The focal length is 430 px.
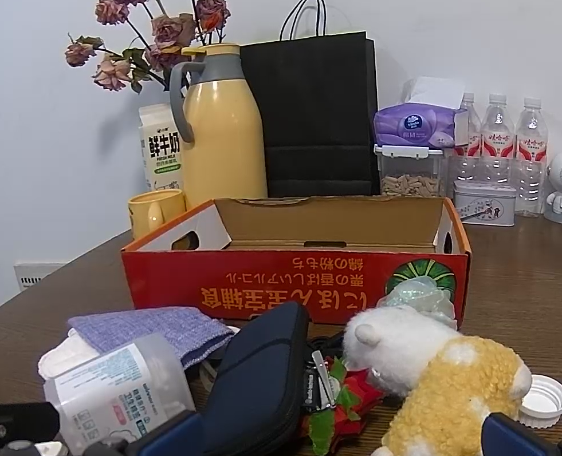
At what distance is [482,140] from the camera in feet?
2.267

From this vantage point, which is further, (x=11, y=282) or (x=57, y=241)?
(x=11, y=282)

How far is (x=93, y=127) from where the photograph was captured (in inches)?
40.54

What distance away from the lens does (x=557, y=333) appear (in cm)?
31.1

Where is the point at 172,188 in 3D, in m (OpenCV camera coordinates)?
(-0.207, -0.080, 0.795)

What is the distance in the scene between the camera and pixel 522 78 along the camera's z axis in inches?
26.49

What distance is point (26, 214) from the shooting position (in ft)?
3.969

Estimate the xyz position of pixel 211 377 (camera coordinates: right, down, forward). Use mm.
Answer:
(-54, 108, 300)

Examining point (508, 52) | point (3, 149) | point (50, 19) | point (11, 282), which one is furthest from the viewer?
point (11, 282)

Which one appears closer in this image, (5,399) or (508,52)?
(5,399)

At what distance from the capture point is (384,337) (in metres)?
0.235

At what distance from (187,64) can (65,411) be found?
53.5 cm

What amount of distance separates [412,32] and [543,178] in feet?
1.205

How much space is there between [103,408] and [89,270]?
443mm

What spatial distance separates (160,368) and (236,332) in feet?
0.339

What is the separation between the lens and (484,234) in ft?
1.963

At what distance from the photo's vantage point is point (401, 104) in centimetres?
68.2

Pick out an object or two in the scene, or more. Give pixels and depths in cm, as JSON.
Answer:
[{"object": "white-and-yellow plush toy", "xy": [445, 388], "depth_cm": 18.6}, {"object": "open red cardboard box", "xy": [297, 279], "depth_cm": 36.0}]
